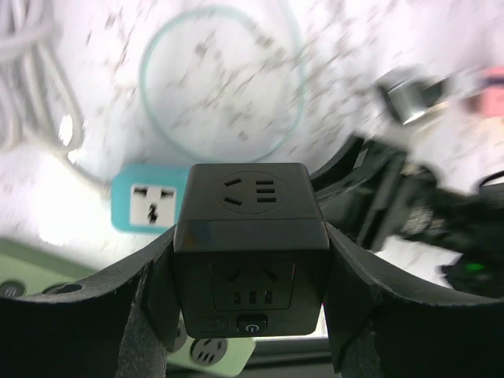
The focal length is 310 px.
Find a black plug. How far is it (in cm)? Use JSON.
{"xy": [250, 263], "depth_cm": 10.9}
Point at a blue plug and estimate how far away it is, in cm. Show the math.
Pixel: (146, 192)
Opposite edges: (146, 232), (151, 164)
Apparent span = √((151 − 146)² + (232 − 164)²) = 68 px
Physical span ≈ 5.8 cm
Depth = focal length × physical span / apparent span = 310 × 5.8 / 68 = 26.4 cm
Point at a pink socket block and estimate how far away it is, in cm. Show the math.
Pixel: (492, 96)
Opposite edges: (492, 68), (492, 116)
Apparent span = 116 − 68 = 48 px
Physical span ≈ 5.9 cm
Depth = focal length × physical span / apparent span = 310 × 5.9 / 48 = 38.1 cm
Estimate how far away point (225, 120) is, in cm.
29.1
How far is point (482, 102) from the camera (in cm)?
38.4
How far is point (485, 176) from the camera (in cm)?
46.5
